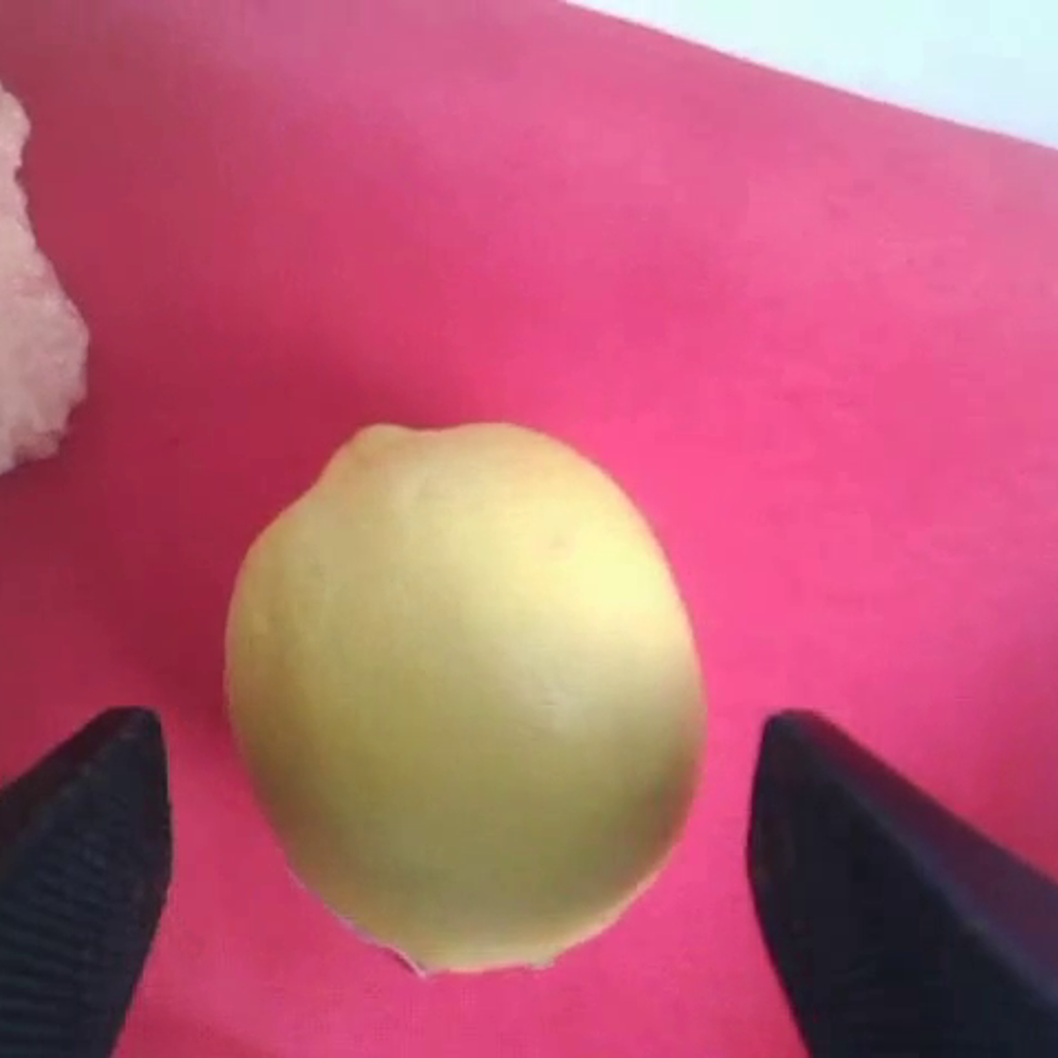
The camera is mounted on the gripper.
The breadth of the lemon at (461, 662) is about 5.5 cm.
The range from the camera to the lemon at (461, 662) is 10.8 cm.
